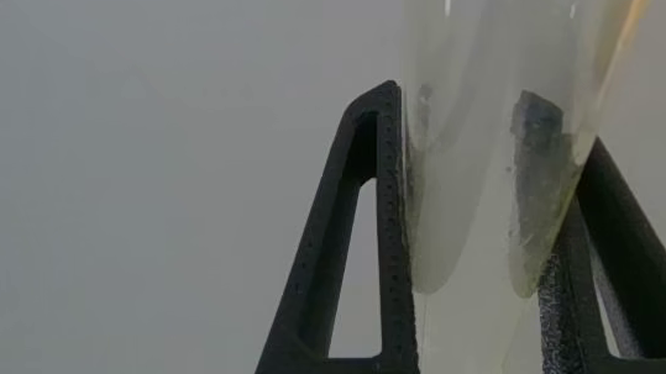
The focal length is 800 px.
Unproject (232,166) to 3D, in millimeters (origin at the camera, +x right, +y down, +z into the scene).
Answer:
(-61, -14, 502)

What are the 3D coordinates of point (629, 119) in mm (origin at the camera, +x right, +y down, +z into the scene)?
(154, -35, 402)

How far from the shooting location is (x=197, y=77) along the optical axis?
1.740 feet

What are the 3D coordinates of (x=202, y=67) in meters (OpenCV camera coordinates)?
(-0.085, -0.080, 0.530)

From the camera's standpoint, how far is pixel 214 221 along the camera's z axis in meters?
0.497

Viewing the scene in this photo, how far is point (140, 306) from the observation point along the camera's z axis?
1.653ft

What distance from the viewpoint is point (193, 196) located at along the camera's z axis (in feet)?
1.666

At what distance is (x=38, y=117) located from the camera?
22.47 inches

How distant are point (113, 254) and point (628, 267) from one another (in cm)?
46.2

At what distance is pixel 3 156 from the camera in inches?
22.57

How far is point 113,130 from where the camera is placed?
544mm

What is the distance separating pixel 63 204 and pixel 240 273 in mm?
144

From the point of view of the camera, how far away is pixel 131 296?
1.665 feet

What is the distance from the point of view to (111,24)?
0.568 metres

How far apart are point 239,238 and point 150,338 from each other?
3.18 inches
